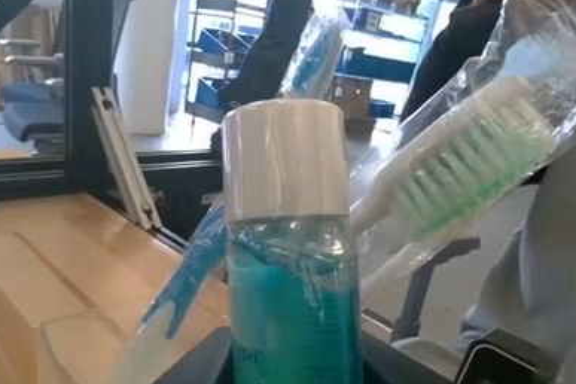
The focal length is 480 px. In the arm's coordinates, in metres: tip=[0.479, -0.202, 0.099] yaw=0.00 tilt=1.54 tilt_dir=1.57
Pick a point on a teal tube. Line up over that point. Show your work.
Teal tube: pixel (289, 280)
Going straight down, the gripper lands at: (290, 338)
Error right in the picture ≈ -0.005 m
Error up in the picture ≈ -0.020 m (measured parallel to the ground, though from here the point appears above the landing spot)
Picture right, in the arm's axes = (cos(yaw), sin(yaw)) = (cos(0.00), sin(0.00)) = (1.000, 0.000)
Picture up, in the arm's axes = (-sin(yaw), cos(yaw)) = (0.000, 1.000)
Move = error right × picture right + error up × picture up = -0.005 × (1.000, 0.000) + (-0.020) × (0.000, 1.000) = (-0.005, -0.020) m
Target = tip + move = (0.479, -0.202) + (-0.005, -0.020) = (0.474, -0.222) m
Length of the move = √((-0.005)² + (-0.020)²) = 0.021 m
Already lined up (within 0.02 m)? 0.021 ≥ 0.02, so no
